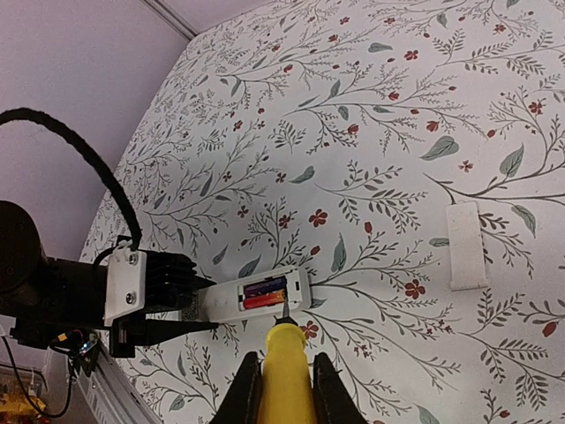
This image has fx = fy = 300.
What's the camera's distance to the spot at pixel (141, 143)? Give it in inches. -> About 22.8 in
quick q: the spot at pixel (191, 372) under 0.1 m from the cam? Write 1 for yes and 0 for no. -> 0
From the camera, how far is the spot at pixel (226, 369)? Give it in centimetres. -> About 25.3 cm
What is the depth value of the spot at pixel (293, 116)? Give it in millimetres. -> About 334 mm
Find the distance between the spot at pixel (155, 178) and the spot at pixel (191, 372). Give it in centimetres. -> About 32.0 cm
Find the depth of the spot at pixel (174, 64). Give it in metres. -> About 0.736 m
